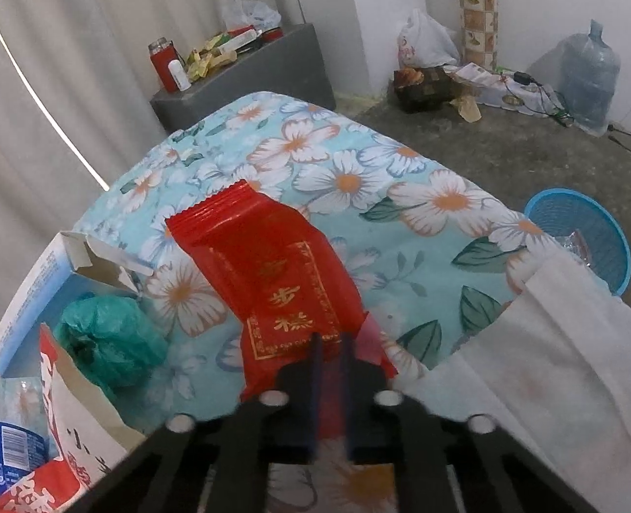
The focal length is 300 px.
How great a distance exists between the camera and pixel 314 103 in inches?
42.56

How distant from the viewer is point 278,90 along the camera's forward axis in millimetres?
920

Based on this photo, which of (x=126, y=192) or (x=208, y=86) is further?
(x=208, y=86)

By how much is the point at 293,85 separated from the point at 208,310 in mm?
1020

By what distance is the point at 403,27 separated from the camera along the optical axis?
3.320 ft

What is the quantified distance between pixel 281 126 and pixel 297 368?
25.0cm

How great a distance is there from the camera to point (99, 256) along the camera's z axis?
140mm

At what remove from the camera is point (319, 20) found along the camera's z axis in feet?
3.124

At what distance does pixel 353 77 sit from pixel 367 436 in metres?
1.332

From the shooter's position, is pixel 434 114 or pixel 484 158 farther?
pixel 434 114

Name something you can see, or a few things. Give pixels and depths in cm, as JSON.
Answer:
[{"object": "red packet", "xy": [271, 269], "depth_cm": 13.3}]

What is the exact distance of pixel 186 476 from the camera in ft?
0.172

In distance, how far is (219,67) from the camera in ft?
2.523

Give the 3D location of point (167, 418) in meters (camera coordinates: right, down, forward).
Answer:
(-0.084, 0.088, 0.136)

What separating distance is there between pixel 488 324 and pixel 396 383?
54 millimetres

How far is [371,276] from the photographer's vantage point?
0.529 feet

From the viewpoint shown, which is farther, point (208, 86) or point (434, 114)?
point (434, 114)

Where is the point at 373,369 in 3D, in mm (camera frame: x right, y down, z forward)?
(19, 37, 92)
